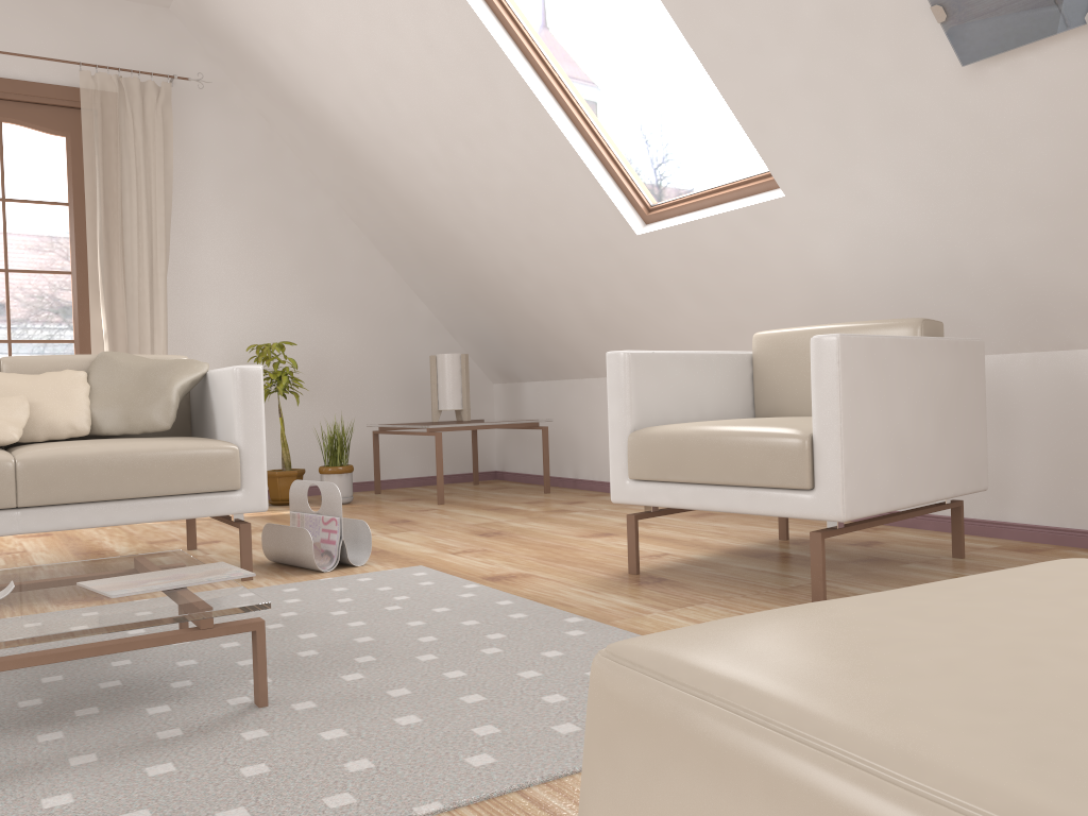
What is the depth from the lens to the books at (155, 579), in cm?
179.6
